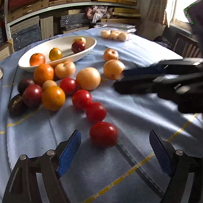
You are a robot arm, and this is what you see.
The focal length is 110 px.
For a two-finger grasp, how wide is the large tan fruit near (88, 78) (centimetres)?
Around 4.3 cm, I'd say.
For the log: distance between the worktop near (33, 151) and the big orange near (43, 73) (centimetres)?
Looks like 13.4 cm.
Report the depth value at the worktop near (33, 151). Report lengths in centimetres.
9.9 cm, roughly.
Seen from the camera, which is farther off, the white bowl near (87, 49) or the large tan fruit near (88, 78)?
The white bowl is further away.
